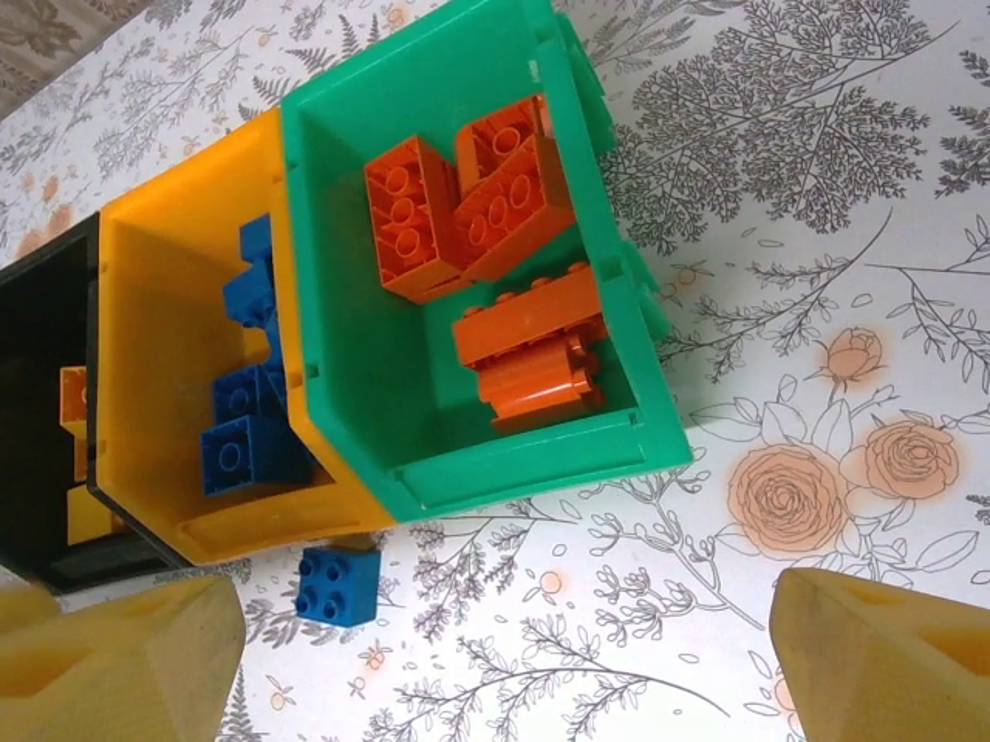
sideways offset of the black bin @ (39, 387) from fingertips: Left: 10.6 inches.
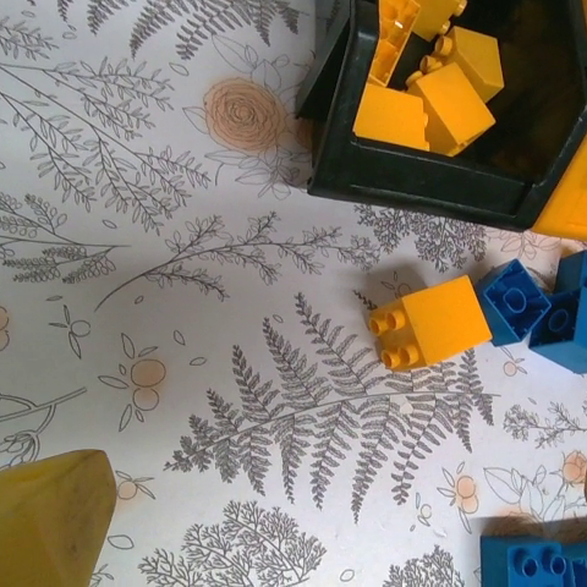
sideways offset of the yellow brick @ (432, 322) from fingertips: Right: 1.5 inches.
